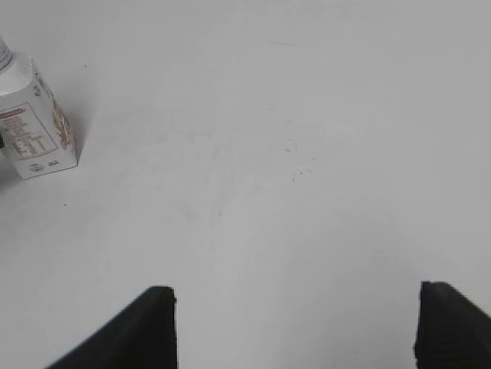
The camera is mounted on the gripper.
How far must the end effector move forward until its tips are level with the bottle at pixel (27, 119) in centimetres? Roughly 30 centimeters ahead of the tips.
